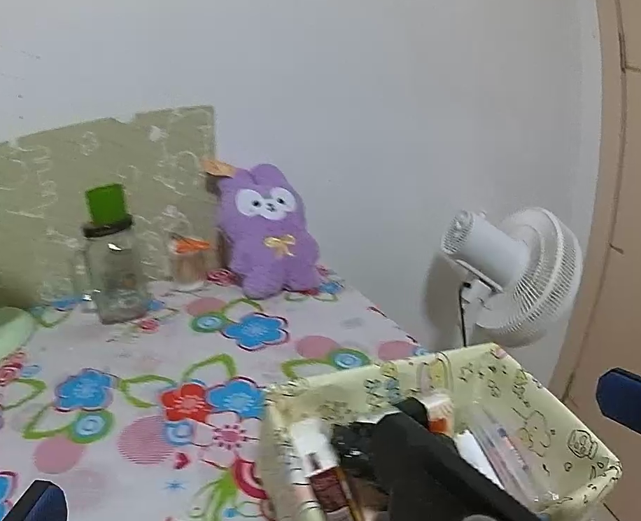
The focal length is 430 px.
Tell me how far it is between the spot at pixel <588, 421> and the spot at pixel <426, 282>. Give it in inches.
30.5 inches.
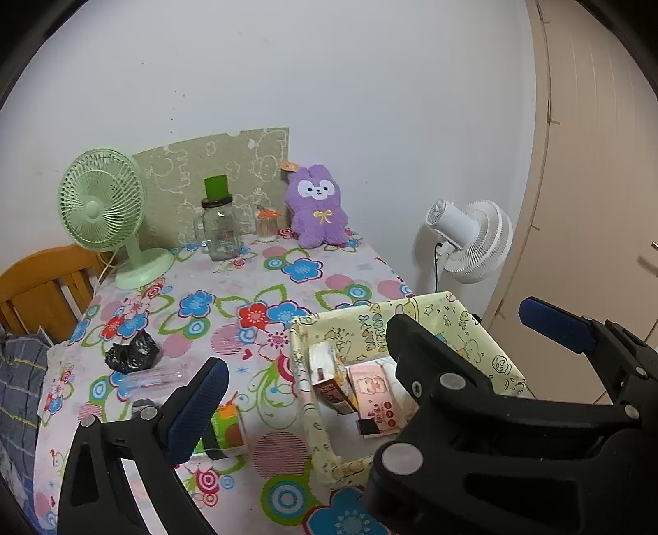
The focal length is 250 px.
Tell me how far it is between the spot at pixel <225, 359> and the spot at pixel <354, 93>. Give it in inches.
27.3 inches.
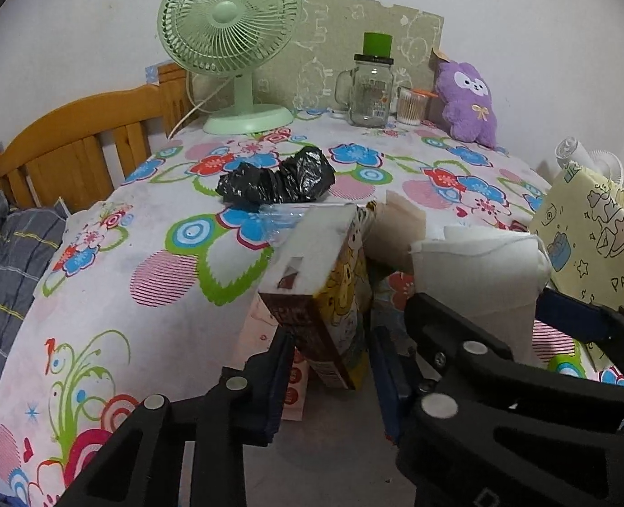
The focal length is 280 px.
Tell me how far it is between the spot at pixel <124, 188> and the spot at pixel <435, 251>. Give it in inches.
14.1 inches.
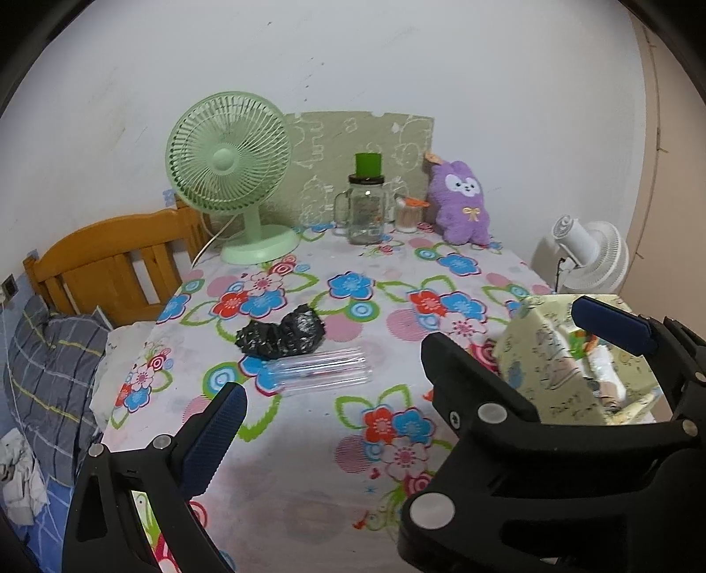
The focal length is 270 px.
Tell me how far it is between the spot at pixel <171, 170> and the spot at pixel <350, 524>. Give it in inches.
20.7 inches.
